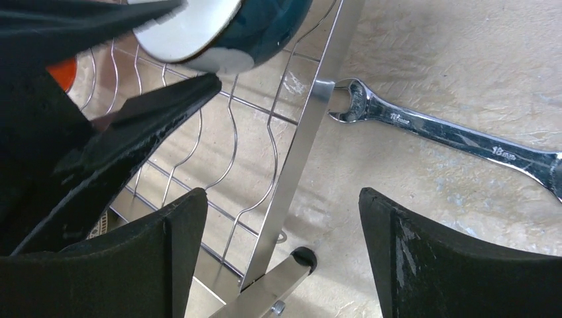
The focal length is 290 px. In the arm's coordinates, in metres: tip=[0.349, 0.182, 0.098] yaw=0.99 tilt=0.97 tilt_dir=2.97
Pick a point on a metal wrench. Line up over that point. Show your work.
Metal wrench: at (535, 162)
Where the gripper would land: (338, 180)
Offset right in the picture ≈ 0.117 m
Offset up in the picture ≈ 0.016 m
Picture right, in the arm's axes = (cos(yaw), sin(yaw)) = (cos(0.99), sin(0.99)) = (0.549, 0.836)
Picture up, in the arm's axes = (-sin(yaw), cos(yaw)) = (-0.836, 0.549)
Move = offset right × picture right + offset up × picture up = 0.117 × (0.549, 0.836) + 0.016 × (-0.836, 0.549) = (0.051, 0.107) m
New position = tip + move = (0.349, 0.182) + (0.051, 0.107) = (0.400, 0.289) m
Length of the move = √(0.051² + 0.107²) = 0.119 m
Lined up before the move (within 0.02 m)? 0.119 ≥ 0.02, so no
